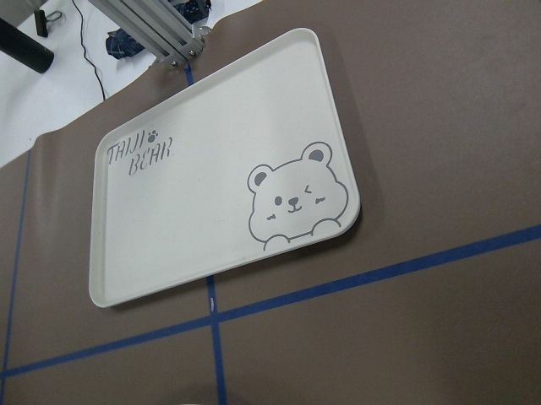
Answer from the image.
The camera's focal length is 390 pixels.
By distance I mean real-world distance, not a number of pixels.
Q1. Find the distance between the spot at (x=108, y=172) and the spot at (x=235, y=204). No need to be exact. Tell me briefly.
A1. Approximately 278mm.

Q2. Estimate depth: the spot at (x=486, y=345). No need to be exact. Tell me briefly.
A2. Maybe 281mm.

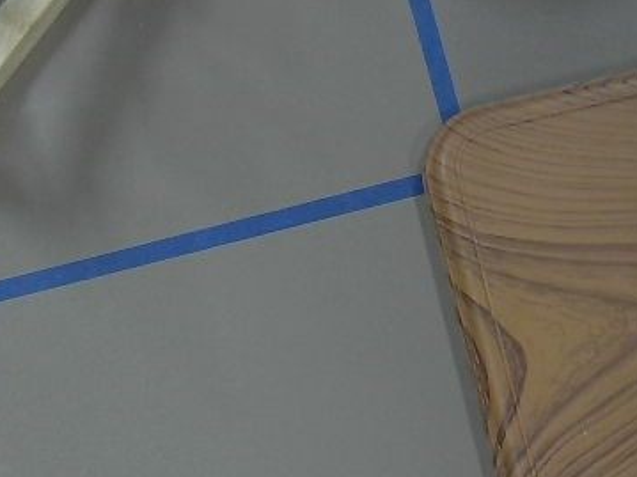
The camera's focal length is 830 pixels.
Q3. Find the distance between the spot at (x=295, y=204) and the spot at (x=50, y=394). No need to be exact. Tell me briefly.
A3. Approximately 149mm.

Q4. Estimate depth: the spot at (x=297, y=50). No need to be exact. Tell me briefly.
A4. Maybe 412mm.

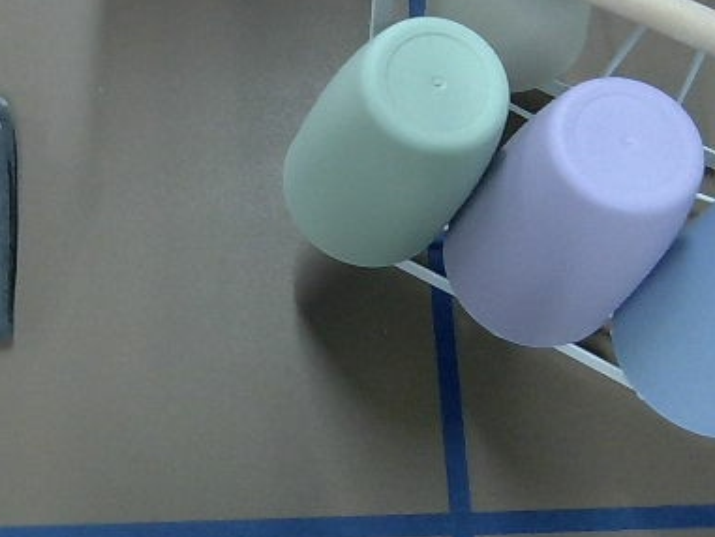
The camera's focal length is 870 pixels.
Q5. Find the distance between the spot at (x=623, y=115) and the spot at (x=76, y=436). No need to be exact. Tell me briefly.
A5. Approximately 287mm.

Q6. Estimate depth: the spot at (x=361, y=521). No need to be exact. Tell me briefly.
A6. Maybe 405mm.

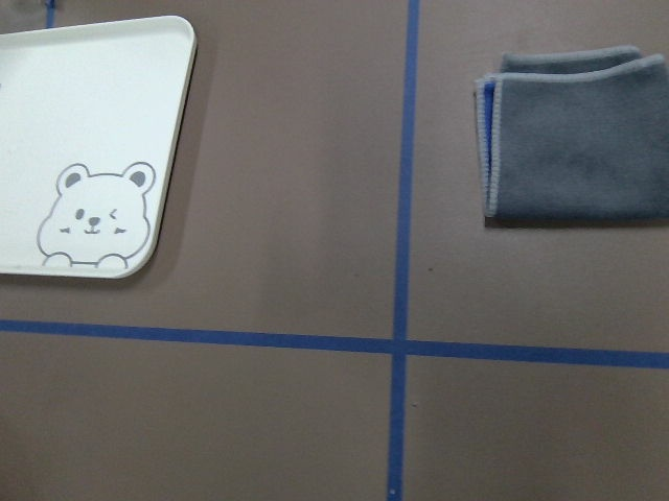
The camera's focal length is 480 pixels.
Q7. Find the distance between the spot at (x=629, y=106) and the spot at (x=86, y=296). No need to be exact. Tell me briefly.
A7. Approximately 449mm.

Q8. Estimate depth: the spot at (x=548, y=159). No need to be exact. Tell me briefly.
A8. Maybe 344mm.

